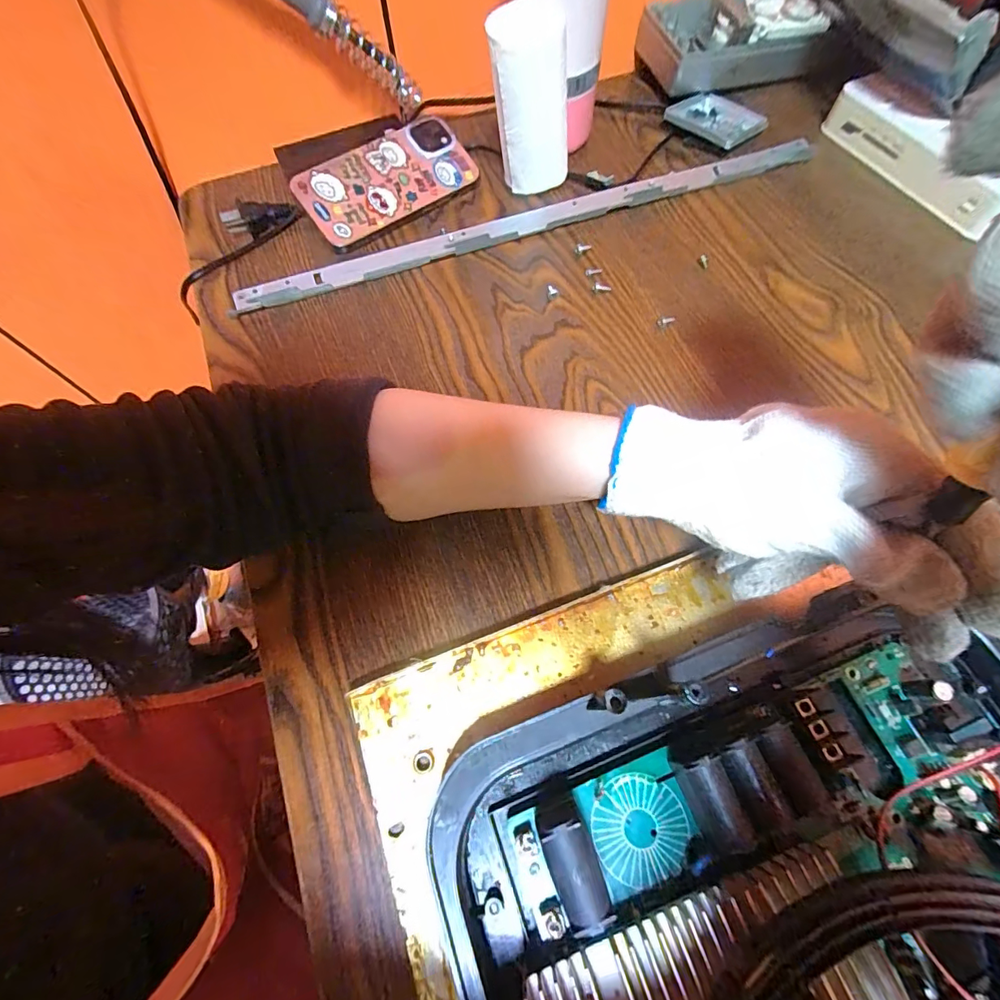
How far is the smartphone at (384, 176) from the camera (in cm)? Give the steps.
Opposite edges: (310, 218), (459, 141)
Physical size across the line of sight: about 13.7 cm
Size in pixels = sqrt((459 - 310)^2 + (218 - 141)^2) = 168 px
Focal length: about 460 px
Distance = focal length * physical size / size in pixels = 460 * 13.7 / 168 = 37.5 cm
